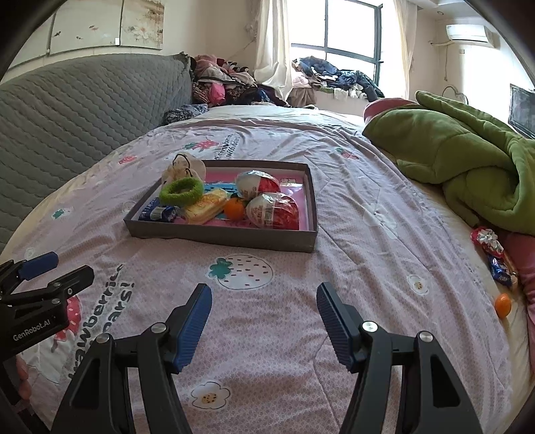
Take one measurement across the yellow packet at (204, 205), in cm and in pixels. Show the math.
Real size ≈ 3.8 cm
Opposite edges: (199, 198), (214, 217)
Size in the image = √((214 - 199)² + (217 - 198)²) = 24 px
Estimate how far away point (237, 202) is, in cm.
29.9
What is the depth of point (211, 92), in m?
1.44
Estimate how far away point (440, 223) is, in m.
0.31
